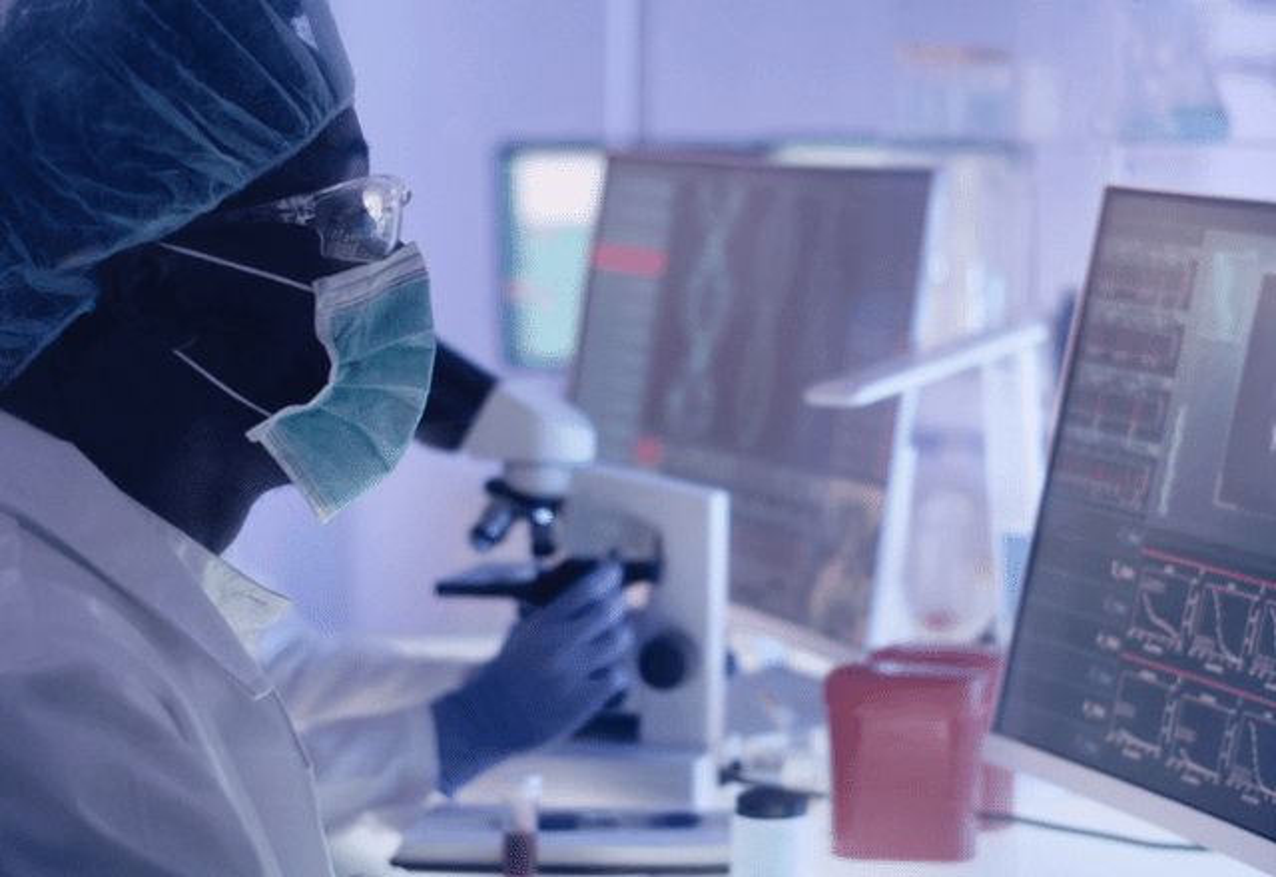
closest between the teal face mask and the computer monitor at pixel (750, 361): teal face mask
